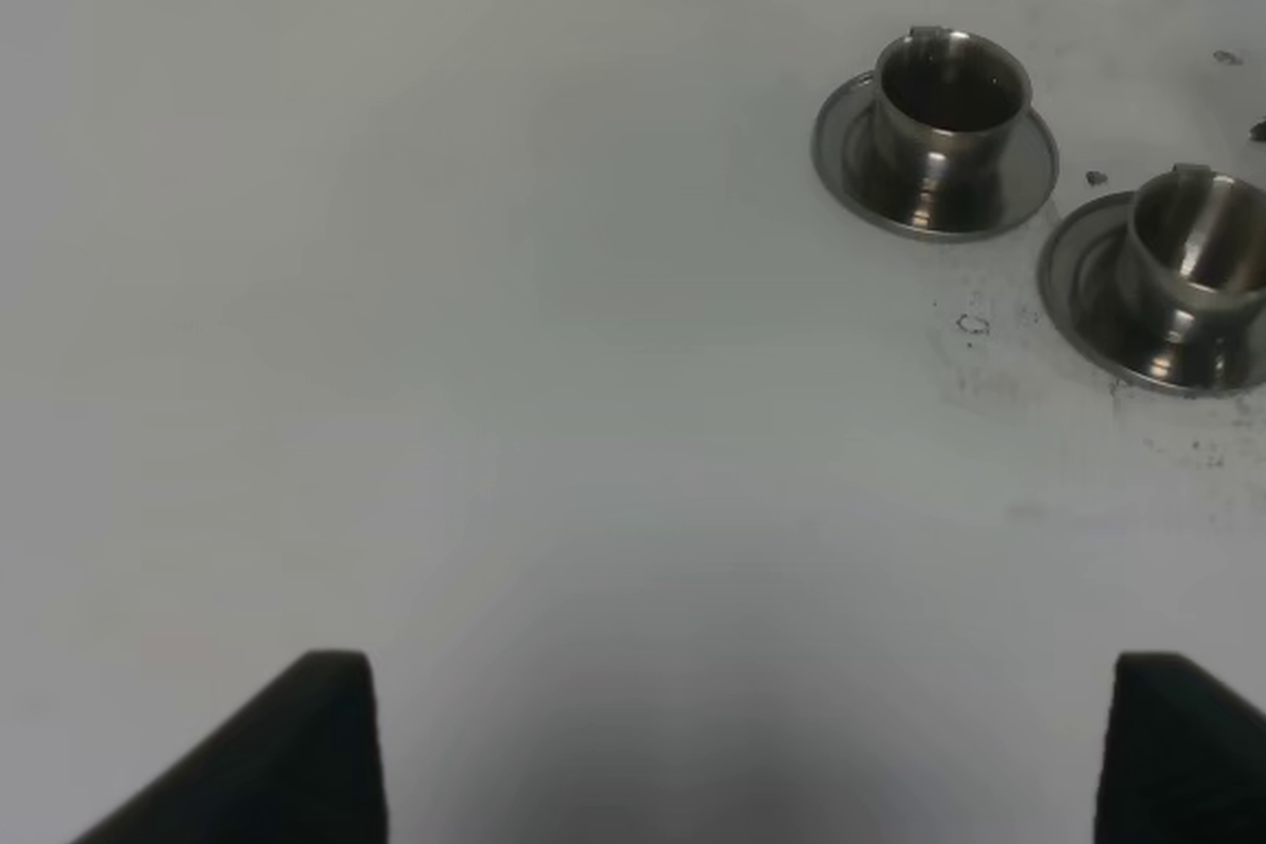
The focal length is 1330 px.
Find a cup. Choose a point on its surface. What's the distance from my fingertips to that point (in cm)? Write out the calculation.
Where the fingertips would meet: at (751, 698), depth ≈ 12.4 cm
Cup: at (1209, 249), depth ≈ 46.9 cm
Ahead = object depth − fingertip depth = 46.9 − 12.4 = 34.5 cm
Right of the fingertips ≈ 16.9 cm
Down from the fingertips ≈ -7.4 cm
Distance = √(ahead² + right² + down²) = √(34.5² + 16.9² + (-7.4)²) = 39.1 cm
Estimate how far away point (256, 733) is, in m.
0.101
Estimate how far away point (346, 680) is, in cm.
11.1
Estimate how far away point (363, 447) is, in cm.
42.0
